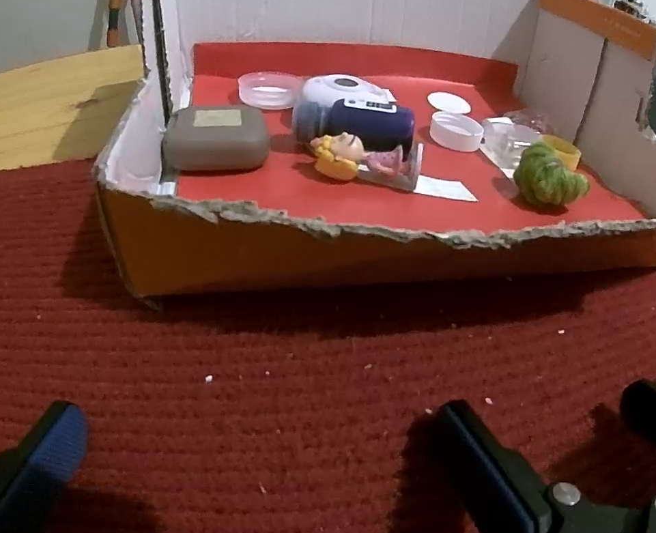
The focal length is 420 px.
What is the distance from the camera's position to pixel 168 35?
200mm

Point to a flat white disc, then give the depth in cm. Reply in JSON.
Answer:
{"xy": [450, 103], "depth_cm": 28.1}

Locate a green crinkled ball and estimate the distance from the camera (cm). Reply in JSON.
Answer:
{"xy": [549, 173], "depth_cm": 18.8}

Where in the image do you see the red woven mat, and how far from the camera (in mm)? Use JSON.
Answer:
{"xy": [259, 357], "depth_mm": 126}

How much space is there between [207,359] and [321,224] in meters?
0.055

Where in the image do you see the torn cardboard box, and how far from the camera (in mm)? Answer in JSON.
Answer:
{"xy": [395, 255], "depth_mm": 115}

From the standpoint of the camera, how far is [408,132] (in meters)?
0.195

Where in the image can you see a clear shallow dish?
(270,89)

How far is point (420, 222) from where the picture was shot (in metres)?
0.178

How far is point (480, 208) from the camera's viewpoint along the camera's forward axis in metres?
0.193

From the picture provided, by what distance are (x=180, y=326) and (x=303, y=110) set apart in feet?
0.427

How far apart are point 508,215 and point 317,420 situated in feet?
0.453

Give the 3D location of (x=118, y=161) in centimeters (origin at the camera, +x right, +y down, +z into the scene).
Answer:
(-6.2, -3.2, 11.2)

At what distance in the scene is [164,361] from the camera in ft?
0.391

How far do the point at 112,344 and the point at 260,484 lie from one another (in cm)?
6.5

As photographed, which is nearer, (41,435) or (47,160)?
(41,435)

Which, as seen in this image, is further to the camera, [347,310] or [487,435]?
[347,310]

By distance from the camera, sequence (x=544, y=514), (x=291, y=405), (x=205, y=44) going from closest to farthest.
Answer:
(x=544, y=514)
(x=291, y=405)
(x=205, y=44)

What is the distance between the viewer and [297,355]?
0.129m

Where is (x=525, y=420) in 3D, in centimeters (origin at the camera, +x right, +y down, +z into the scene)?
(6.8, 5.0, 12.4)

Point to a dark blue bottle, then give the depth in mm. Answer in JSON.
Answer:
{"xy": [358, 122], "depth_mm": 196}

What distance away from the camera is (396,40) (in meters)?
0.287

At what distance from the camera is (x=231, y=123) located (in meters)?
0.190
